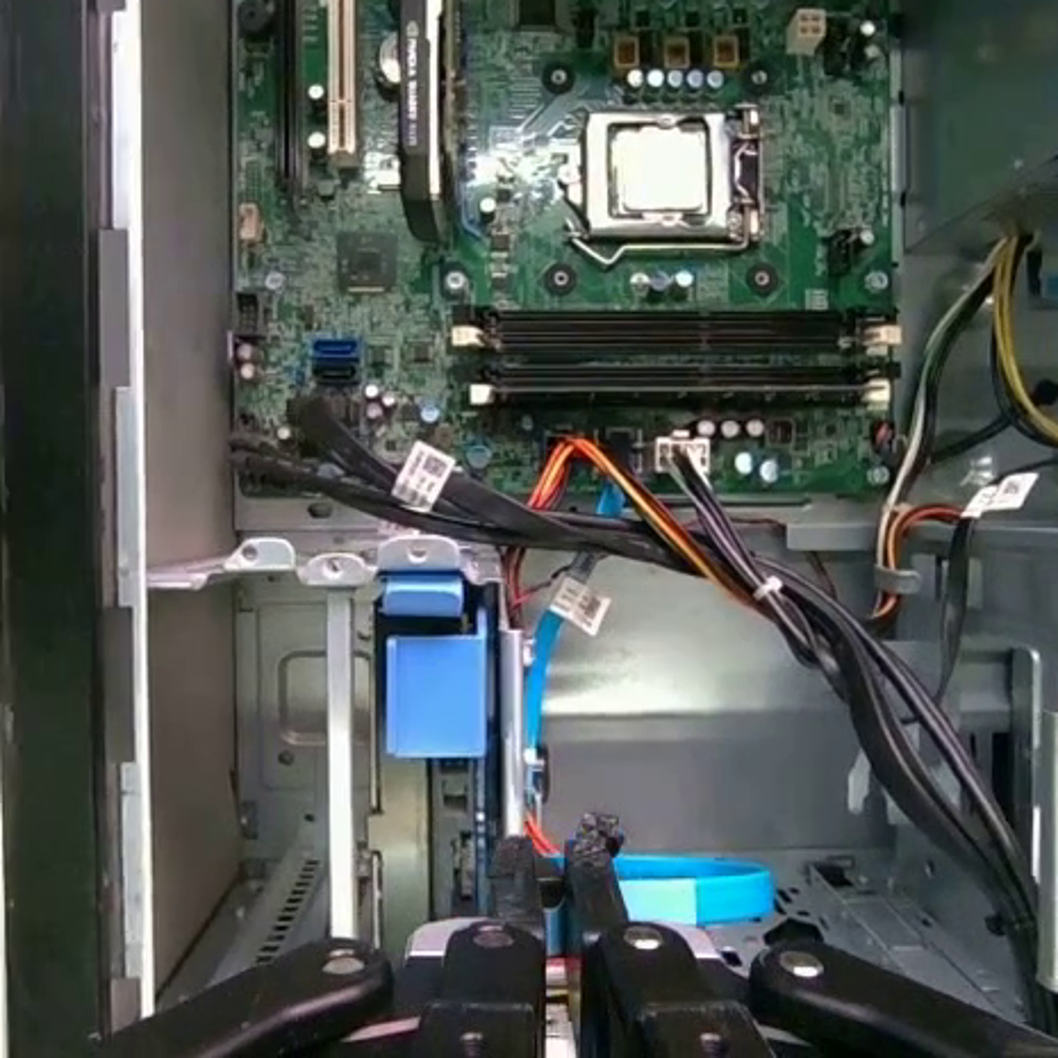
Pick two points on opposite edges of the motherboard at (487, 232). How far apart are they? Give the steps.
Physical size ≈ 24.2 cm
Opposite edges: (237, 232), (890, 232)
Size in pixels = 890 - 237 = 653 px
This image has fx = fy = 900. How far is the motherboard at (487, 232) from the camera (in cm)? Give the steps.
Depth = focal length · physical size / size in pixels = 900 · 24.2 / 653 = 33.4 cm
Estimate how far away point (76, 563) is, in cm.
17.4
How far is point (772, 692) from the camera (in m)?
0.35
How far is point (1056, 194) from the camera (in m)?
0.28
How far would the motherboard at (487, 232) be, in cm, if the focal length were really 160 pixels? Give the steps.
Depth = focal length · physical size / size in pixels = 160 · 24.2 / 653 = 5.9 cm
